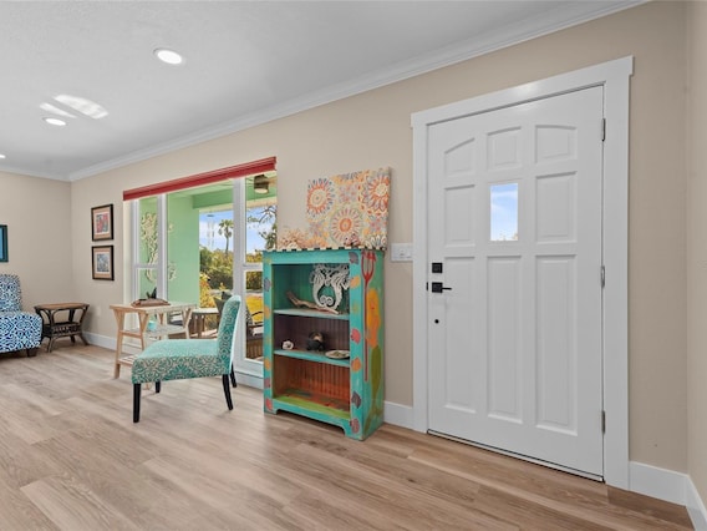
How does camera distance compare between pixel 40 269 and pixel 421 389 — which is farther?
pixel 40 269

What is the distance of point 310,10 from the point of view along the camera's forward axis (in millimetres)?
1918

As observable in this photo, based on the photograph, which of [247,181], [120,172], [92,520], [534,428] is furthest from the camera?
[120,172]

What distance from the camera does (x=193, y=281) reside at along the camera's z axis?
4503mm

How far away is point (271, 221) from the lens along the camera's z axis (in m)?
3.42

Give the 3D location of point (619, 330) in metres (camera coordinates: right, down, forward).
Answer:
(1.31, 0.32, 1.83)

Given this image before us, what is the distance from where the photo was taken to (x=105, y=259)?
4.82m

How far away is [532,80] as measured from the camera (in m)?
2.07

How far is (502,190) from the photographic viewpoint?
2.15m

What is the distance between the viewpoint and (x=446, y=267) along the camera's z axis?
2333mm

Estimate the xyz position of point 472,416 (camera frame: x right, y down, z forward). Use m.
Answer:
(0.72, 0.92, 2.24)

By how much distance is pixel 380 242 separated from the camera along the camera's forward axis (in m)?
2.50

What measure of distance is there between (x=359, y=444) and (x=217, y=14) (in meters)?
2.55

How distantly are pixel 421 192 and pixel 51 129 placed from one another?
11.9 feet

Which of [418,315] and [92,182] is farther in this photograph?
[92,182]

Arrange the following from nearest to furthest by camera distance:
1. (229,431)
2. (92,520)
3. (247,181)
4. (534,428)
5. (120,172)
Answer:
(92,520)
(534,428)
(229,431)
(247,181)
(120,172)

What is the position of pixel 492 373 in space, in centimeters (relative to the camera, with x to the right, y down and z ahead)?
(82, 64, 218)

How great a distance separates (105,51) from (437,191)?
2233 mm

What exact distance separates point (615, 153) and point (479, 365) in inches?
52.2

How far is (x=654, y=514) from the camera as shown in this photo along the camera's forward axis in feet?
5.39

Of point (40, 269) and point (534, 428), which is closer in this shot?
point (534, 428)

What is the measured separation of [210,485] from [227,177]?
2.61m

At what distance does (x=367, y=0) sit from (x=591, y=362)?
2.16 meters
